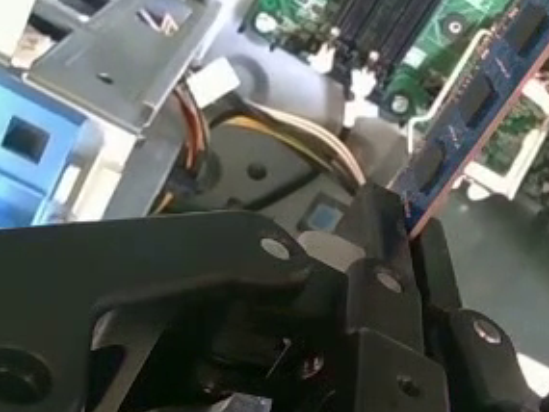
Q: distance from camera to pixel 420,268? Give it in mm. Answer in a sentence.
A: Pixel 420,268 appears at a camera distance of 131 mm.
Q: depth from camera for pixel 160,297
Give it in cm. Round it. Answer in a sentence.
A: Measured from the camera, pixel 160,297 is 9 cm away.
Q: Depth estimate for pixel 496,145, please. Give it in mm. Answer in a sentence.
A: Along the camera's viewing axis, pixel 496,145 is 365 mm out.
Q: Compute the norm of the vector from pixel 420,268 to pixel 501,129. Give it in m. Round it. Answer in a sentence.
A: Pixel 420,268 and pixel 501,129 sit about 0.25 m from each other.
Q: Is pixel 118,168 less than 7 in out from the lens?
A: No.
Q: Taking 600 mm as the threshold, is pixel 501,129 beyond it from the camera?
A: No.
